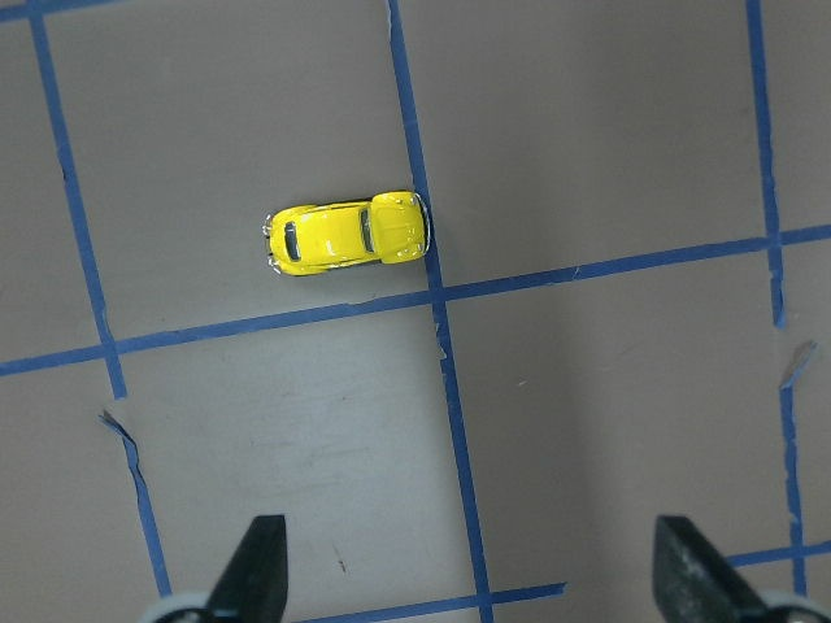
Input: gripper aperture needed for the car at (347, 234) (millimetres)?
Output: Probably around 41 millimetres.
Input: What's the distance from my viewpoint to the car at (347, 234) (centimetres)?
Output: It's about 39.0 centimetres away.
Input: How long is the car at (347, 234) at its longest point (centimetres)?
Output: My estimate is 11.0 centimetres.
